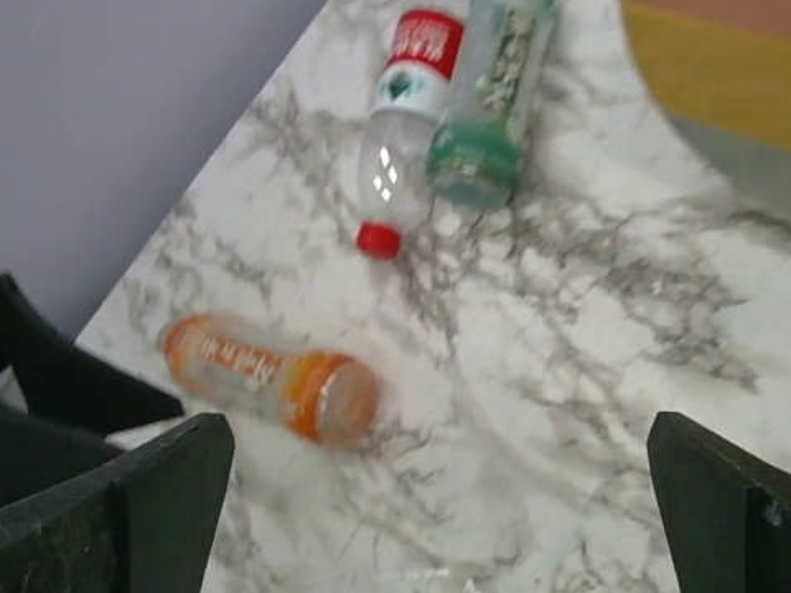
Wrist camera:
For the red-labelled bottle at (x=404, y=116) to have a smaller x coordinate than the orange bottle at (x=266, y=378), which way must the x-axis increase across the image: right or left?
left
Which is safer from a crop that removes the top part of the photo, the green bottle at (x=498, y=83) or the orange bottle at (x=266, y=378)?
the orange bottle
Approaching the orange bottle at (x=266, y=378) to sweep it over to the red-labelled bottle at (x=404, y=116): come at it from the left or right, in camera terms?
left
